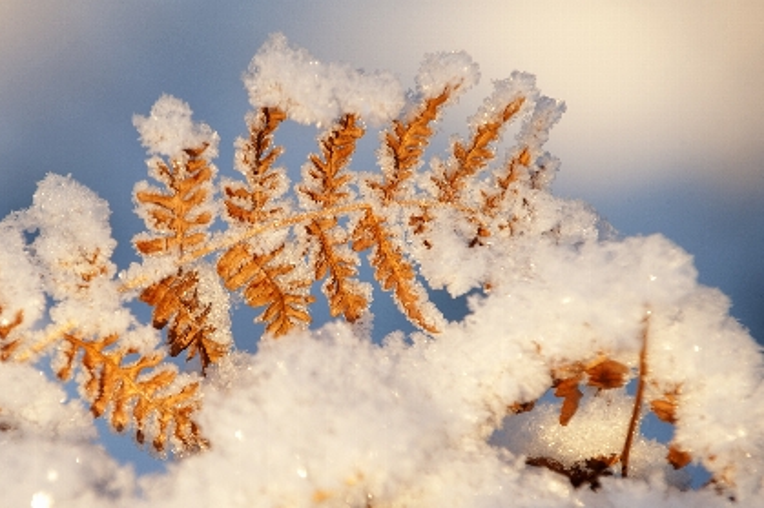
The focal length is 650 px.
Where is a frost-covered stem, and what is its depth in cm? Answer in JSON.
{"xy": [639, 399], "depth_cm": 10.9}
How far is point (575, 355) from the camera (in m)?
0.111
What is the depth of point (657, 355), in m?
0.107
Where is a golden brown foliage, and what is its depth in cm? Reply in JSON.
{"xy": [135, 392], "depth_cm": 12.8}
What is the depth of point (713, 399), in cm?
10.4
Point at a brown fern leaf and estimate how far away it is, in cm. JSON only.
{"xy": [327, 224], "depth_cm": 14.1}
